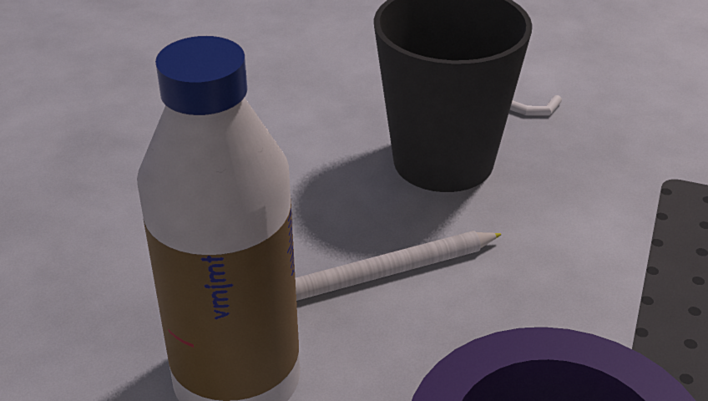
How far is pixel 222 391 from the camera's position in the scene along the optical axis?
409 mm

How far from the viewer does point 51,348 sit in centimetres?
45.5

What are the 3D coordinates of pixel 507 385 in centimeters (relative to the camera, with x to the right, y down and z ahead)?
(5.9, 7.1, 39.0)

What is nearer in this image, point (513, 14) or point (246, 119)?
point (246, 119)

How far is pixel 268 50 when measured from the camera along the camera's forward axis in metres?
0.654

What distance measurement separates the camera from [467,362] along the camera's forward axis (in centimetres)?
38.4

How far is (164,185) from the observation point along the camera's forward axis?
35.3cm

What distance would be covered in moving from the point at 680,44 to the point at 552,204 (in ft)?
0.638

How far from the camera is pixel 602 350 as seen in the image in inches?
15.28

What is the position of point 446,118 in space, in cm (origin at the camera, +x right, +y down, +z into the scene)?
(4.6, -4.1, 50.2)

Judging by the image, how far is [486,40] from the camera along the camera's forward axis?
1.778ft

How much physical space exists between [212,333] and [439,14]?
0.780 feet

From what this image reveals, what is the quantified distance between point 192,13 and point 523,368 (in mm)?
400

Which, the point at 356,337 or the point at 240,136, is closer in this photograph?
the point at 240,136

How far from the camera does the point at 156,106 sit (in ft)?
1.983

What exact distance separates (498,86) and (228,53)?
18.8 centimetres

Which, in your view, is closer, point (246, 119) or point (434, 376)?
point (246, 119)
